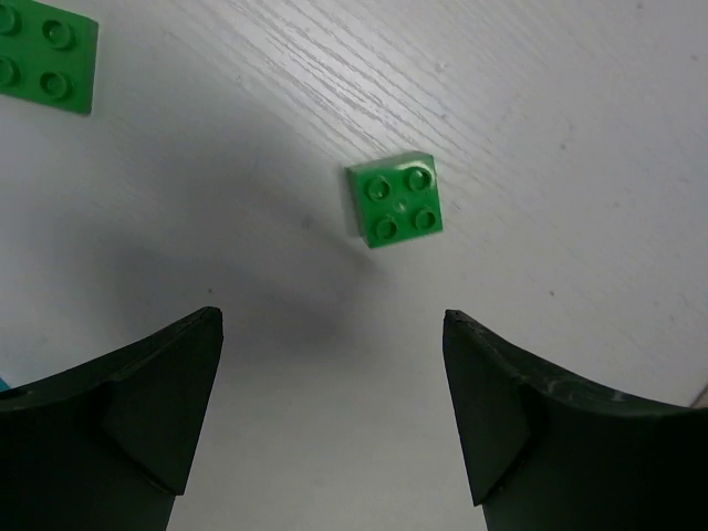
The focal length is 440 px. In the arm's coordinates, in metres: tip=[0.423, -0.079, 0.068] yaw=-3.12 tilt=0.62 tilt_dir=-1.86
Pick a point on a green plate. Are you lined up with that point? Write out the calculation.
Green plate: pixel (43, 50)
Going straight down, the gripper lands at: (310, 274)
Offset right in the picture ≈ -0.091 m
Offset up in the picture ≈ 0.088 m
Picture right, in the arm's axes = (cos(yaw), sin(yaw)) = (cos(-3.12), sin(-3.12)) = (-1.000, -0.022)
Picture up, in the arm's axes = (-sin(yaw), cos(yaw)) = (0.022, -1.000)
Move = offset right · picture right + offset up · picture up = -0.091 · (-1.000, -0.022) + 0.088 · (0.022, -1.000) = (0.093, -0.086) m
Goal = tip + move = (0.423, -0.079) + (0.093, -0.086) = (0.516, -0.165) m
Length of the move = √(0.093² + (-0.086)²) = 0.127 m
Lined up (within 0.02 m)? 0.127 ≥ 0.02, so no
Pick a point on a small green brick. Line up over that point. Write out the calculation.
Small green brick: pixel (397, 199)
Going straight down, the gripper lands at: (310, 274)
Offset right in the picture ≈ 0.032 m
Offset up in the picture ≈ 0.036 m
Picture right, in the arm's axes = (cos(yaw), sin(yaw)) = (cos(-3.12), sin(-3.12)) = (-1.000, -0.022)
Picture up, in the arm's axes = (-sin(yaw), cos(yaw)) = (0.022, -1.000)
Move = offset right · picture right + offset up · picture up = 0.032 · (-1.000, -0.022) + 0.036 · (0.022, -1.000) = (-0.031, -0.037) m
Goal = tip + move = (0.423, -0.079) + (-0.031, -0.037) = (0.392, -0.116) m
Length of the move = √((-0.031)² + (-0.037)²) = 0.048 m
Lined up to begin with (within 0.02 m)? 0.048 ≥ 0.02, so no
